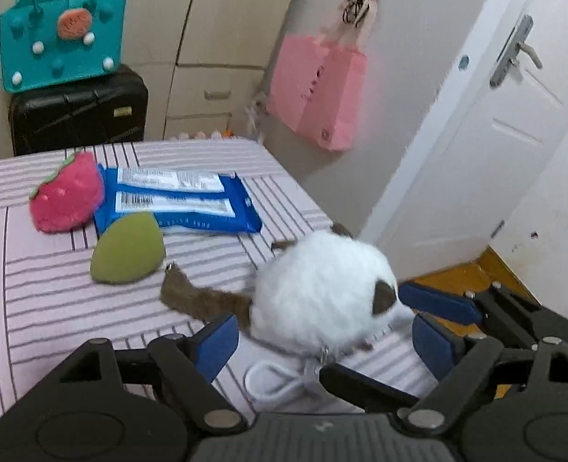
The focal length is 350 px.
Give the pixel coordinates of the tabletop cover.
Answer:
(16, 285)

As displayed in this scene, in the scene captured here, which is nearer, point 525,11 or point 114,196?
point 114,196

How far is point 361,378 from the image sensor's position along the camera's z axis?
0.15 metres

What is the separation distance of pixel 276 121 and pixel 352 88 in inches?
14.95

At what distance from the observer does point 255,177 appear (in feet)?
1.15

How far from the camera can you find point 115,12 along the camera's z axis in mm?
593

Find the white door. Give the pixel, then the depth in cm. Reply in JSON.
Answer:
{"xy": [504, 103], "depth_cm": 78.2}

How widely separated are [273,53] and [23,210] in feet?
3.55

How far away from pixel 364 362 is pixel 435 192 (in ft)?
2.77

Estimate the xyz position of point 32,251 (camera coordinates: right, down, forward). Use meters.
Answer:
(-0.178, 0.013, 0.198)

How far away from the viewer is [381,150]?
32.31 inches

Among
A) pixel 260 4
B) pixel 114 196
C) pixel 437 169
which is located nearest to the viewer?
pixel 114 196

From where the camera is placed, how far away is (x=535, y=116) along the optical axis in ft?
2.94

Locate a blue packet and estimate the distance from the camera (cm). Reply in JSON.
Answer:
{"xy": [178, 203], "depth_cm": 25.3}

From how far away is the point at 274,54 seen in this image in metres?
1.10

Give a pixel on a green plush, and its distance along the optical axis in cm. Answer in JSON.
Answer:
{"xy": [128, 255], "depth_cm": 19.7}

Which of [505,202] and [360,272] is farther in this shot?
[505,202]

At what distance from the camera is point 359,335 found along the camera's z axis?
0.18 metres

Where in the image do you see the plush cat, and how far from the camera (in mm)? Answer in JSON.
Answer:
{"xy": [323, 294], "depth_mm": 176}

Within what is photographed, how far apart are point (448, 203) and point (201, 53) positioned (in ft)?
3.02

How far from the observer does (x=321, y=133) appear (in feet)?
2.86

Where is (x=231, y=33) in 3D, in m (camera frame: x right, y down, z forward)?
(-0.182, -0.622, 0.973)

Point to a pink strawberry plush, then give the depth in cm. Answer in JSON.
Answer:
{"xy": [66, 206], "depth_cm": 20.5}
